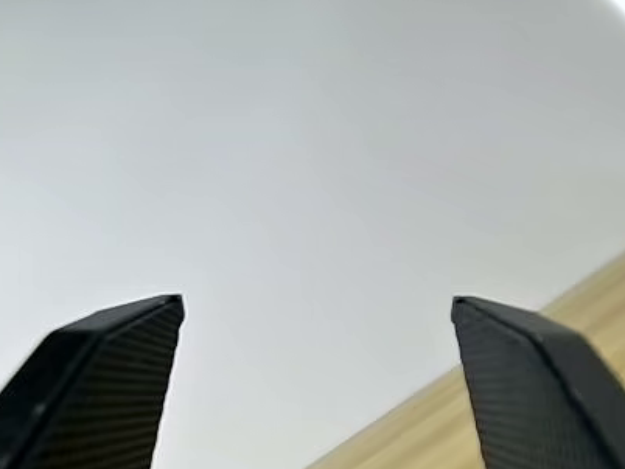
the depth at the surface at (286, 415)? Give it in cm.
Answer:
about 65.3 cm
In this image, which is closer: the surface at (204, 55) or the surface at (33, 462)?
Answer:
the surface at (33, 462)
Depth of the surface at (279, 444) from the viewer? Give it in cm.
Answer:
about 64.4 cm
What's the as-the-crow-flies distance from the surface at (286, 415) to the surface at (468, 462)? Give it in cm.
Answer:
about 28.0 cm
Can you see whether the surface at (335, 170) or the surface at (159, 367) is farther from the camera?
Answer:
the surface at (335, 170)
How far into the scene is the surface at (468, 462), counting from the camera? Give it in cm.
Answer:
about 44.8 cm
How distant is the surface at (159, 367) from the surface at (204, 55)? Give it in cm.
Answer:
about 74.0 cm
